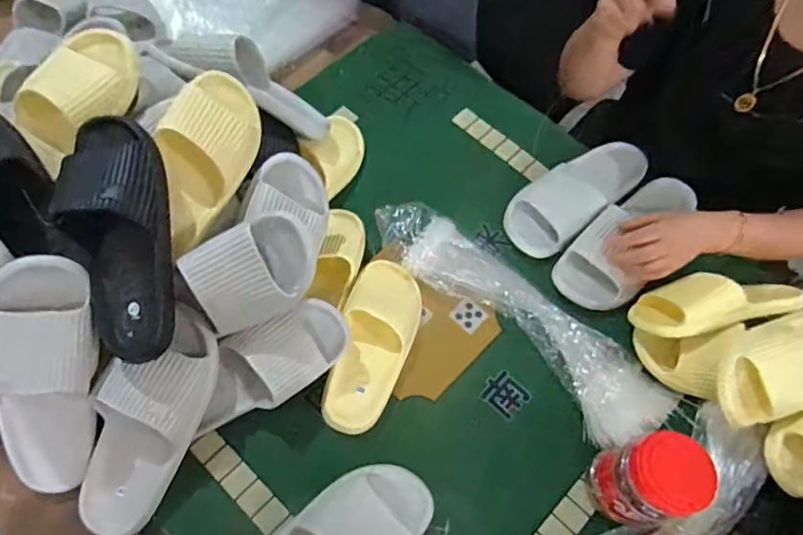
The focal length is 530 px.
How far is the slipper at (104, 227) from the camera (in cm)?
58.6
